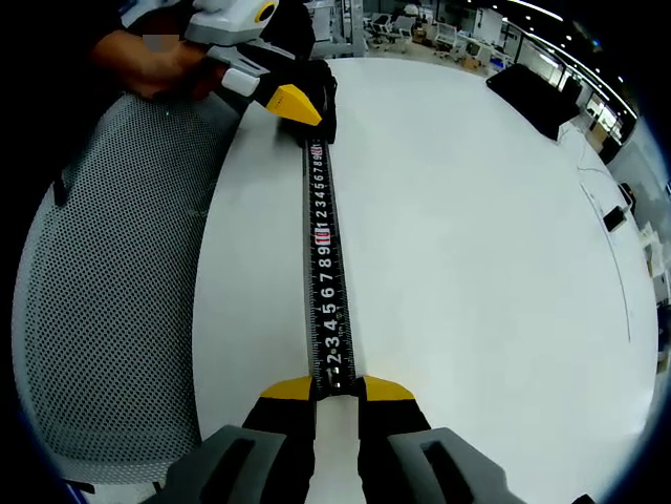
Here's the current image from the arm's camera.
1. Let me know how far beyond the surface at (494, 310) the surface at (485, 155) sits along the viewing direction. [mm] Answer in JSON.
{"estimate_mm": 64}
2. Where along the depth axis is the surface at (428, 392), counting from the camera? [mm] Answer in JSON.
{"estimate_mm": 117}
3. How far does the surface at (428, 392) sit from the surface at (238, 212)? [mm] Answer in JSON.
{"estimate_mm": 199}
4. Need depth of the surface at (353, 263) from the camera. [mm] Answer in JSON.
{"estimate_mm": 152}
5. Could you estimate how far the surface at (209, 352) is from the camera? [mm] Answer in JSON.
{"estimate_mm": 131}
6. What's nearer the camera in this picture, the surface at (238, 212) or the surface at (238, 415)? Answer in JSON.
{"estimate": "surface at (238, 415)"}
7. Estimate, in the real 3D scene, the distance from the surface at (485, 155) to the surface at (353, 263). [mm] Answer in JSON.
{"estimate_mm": 217}
